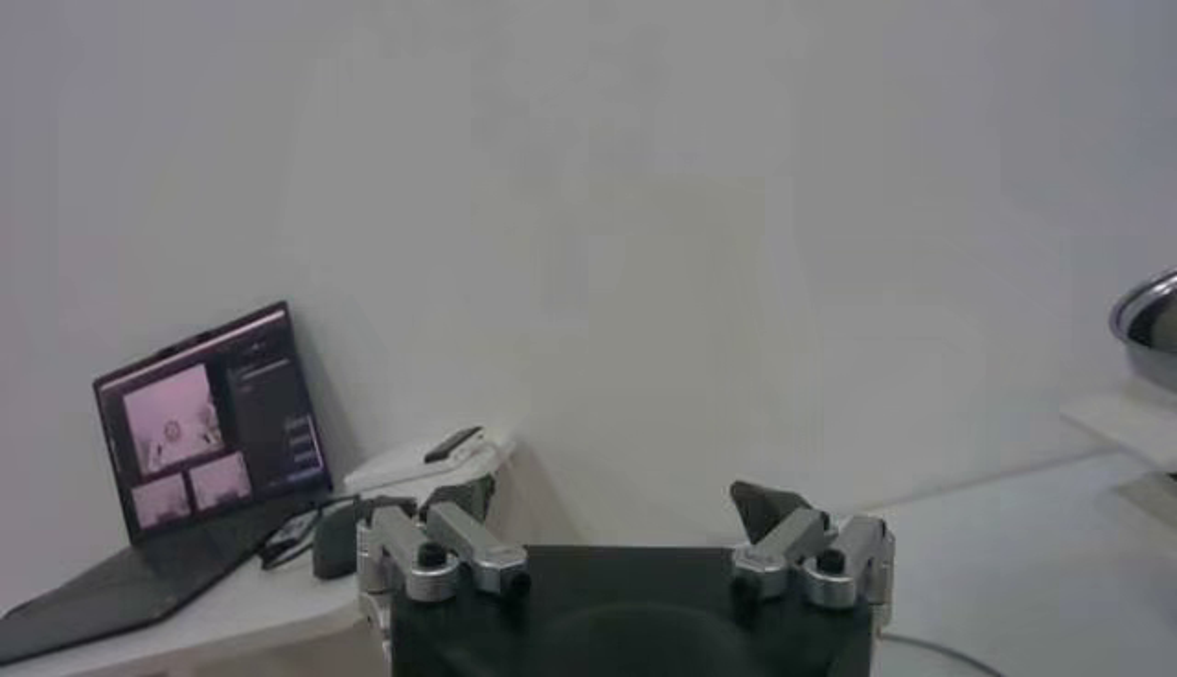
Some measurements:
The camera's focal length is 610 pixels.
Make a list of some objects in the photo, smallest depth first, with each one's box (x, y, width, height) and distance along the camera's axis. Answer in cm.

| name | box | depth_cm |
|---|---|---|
| black computer mouse | [313, 497, 103, 82] | 48.4 |
| black laptop | [0, 304, 331, 360] | 82.5 |

